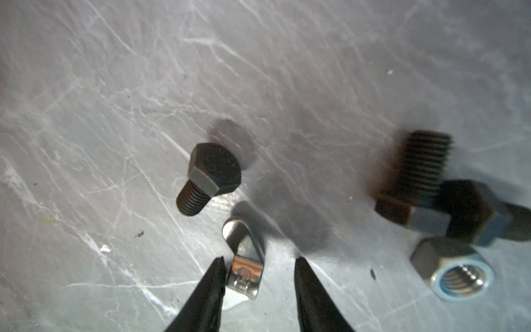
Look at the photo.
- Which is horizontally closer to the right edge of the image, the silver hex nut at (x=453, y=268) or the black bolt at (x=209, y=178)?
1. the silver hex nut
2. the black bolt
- 1.
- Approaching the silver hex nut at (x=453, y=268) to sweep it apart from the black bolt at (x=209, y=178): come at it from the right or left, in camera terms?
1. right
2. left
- 2.
